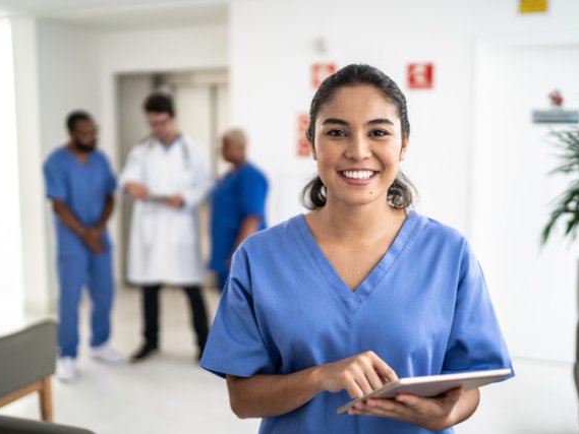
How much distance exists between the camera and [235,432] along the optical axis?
258cm

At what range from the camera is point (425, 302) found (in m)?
1.08

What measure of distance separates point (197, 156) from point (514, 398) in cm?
204

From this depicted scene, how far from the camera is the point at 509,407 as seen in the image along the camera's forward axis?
9.36 feet

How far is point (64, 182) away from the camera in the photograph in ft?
10.6

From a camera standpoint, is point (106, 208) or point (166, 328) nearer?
point (106, 208)

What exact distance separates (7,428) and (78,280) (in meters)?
1.99

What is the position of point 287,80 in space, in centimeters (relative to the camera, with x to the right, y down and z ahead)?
(-1, -82, 371)

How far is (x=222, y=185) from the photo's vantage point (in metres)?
3.26

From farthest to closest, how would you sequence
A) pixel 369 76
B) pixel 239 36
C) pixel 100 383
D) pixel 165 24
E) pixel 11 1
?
pixel 165 24
pixel 239 36
pixel 100 383
pixel 11 1
pixel 369 76

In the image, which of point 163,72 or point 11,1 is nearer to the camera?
point 11,1

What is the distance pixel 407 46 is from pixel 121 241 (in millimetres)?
2970

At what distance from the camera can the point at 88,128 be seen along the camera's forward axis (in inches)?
129

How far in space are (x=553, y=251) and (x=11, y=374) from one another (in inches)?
108

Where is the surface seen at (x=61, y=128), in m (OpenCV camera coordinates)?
(-1.68, -0.65, 4.55)

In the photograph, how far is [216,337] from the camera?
1123 mm

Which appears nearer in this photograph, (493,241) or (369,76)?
(369,76)

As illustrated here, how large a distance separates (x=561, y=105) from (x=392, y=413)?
280 centimetres

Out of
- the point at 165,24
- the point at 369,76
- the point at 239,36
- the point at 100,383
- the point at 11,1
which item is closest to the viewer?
the point at 369,76

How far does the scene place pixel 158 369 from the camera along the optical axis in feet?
10.9

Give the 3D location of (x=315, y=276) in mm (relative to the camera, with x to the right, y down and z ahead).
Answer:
(48, 108, 1117)

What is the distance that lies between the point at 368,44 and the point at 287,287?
268cm

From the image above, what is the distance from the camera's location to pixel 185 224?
342 cm
